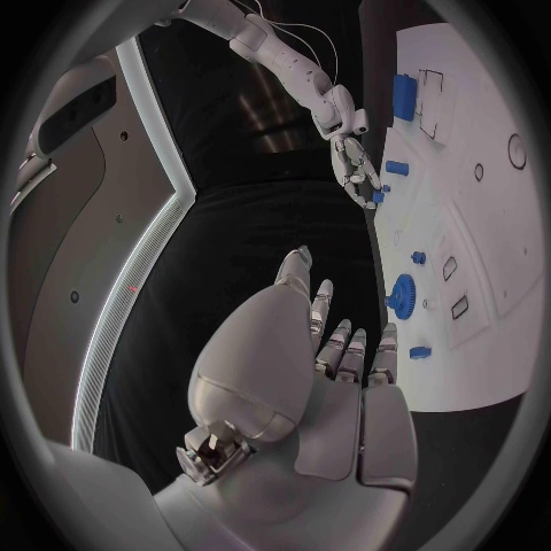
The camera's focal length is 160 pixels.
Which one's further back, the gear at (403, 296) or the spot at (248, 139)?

Looks like the spot at (248, 139).

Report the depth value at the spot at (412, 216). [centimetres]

Its depth is about 18.5 centimetres.

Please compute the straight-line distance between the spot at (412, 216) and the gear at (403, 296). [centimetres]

About 10.2 centimetres, straight-line.

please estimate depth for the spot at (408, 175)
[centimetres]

Approximately 16.9 centimetres.

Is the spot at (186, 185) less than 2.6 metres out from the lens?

yes

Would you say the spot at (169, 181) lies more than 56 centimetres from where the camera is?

yes

